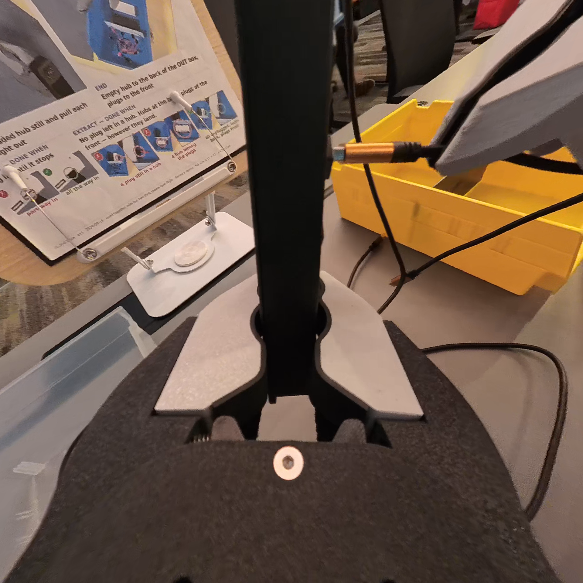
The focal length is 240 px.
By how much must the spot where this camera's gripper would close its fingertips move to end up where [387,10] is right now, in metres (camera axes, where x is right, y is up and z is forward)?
(0.352, 1.019, 0.749)

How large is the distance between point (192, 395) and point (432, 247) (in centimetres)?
33.4

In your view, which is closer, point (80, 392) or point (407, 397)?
point (407, 397)

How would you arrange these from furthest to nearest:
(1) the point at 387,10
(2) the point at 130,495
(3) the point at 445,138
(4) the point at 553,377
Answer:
(1) the point at 387,10
(4) the point at 553,377
(3) the point at 445,138
(2) the point at 130,495

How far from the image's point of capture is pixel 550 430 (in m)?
0.200

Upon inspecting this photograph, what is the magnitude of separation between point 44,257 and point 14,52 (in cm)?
17.6

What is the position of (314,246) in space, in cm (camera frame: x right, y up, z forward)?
(0.7, 1.4, 7.6)

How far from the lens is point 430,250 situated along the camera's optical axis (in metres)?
0.320

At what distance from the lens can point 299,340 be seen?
0.094 meters

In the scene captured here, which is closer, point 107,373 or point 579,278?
point 579,278

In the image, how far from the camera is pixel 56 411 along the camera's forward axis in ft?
0.846

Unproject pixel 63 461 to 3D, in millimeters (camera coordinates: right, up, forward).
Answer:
(-248, -185, 267)

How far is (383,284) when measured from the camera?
321 millimetres

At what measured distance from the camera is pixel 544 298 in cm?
26.4

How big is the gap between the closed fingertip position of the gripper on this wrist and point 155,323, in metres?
0.311

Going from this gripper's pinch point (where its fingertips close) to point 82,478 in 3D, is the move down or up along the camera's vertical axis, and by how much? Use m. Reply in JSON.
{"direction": "down", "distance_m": 0.047}

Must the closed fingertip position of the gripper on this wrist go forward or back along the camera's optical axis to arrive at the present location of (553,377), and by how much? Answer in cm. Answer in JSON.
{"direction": "forward", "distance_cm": 7.7}

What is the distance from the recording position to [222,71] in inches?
11.70

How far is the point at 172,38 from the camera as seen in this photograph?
264 millimetres

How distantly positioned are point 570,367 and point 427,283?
0.467 feet

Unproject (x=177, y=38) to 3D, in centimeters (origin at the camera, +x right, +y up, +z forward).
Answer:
(-12.4, 27.6, 26.7)

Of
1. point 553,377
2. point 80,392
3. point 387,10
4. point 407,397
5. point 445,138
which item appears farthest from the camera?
point 387,10

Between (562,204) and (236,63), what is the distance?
51.0 cm

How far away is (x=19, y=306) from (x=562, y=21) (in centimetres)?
269.0

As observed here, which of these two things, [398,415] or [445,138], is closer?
[398,415]

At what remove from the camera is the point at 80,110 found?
0.241m

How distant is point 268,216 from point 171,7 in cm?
35.5
